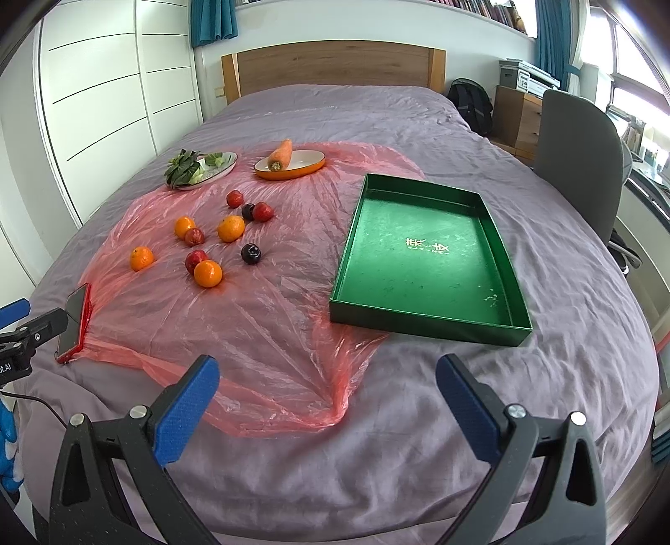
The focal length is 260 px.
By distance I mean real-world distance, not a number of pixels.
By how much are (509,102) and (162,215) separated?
2.044m

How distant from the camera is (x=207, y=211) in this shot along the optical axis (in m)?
0.443

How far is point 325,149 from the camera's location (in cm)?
60.1

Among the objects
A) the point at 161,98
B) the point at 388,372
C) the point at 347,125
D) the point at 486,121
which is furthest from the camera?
the point at 486,121

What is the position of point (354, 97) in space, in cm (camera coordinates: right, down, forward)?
(14.7, -99.6, 113.4)

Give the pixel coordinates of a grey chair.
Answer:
[581,168]

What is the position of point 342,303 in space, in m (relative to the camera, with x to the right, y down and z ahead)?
(0.015, 0.021, 0.242)

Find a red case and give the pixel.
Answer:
(75, 323)

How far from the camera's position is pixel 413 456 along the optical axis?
0.165 m

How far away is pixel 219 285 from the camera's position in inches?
12.09

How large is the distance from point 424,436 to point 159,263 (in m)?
0.413

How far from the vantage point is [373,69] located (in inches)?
49.92

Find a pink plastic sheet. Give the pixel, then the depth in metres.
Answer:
(268, 328), 0.260 metres

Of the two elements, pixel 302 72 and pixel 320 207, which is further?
pixel 302 72

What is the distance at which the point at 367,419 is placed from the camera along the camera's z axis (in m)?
0.191

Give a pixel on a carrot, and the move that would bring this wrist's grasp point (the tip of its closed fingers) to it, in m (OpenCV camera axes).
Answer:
(280,155), offset (-0.105, -0.320, 0.397)

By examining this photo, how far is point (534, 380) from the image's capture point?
7.41 inches

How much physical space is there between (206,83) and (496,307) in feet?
7.419

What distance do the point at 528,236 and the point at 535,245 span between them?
0.021 metres

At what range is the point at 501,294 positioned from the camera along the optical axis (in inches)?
11.06

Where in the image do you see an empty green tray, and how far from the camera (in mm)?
(422, 251), 337 mm

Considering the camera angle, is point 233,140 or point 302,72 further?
point 302,72
